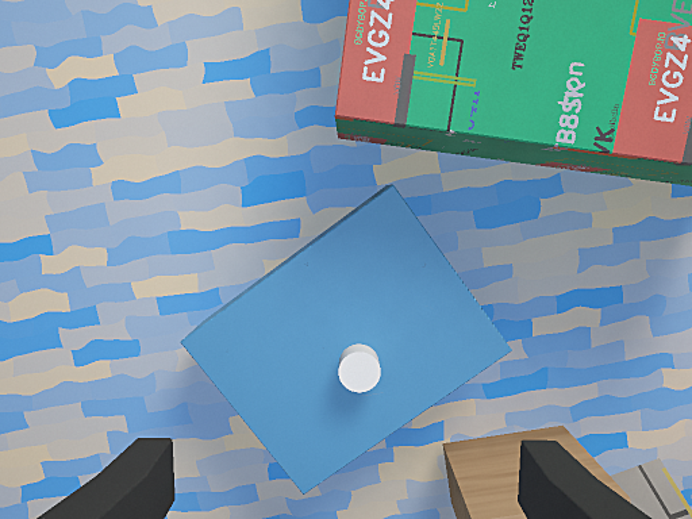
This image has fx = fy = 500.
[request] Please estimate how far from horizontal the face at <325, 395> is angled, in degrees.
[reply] 0
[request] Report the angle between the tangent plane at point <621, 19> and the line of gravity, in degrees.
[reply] 90
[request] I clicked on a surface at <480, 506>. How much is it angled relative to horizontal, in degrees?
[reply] 90
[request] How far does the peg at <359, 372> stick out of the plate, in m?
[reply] 0.010
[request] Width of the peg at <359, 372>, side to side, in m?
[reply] 0.017
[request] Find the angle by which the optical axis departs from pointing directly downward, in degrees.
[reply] 8
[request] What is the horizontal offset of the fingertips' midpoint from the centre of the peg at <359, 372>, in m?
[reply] 0.007
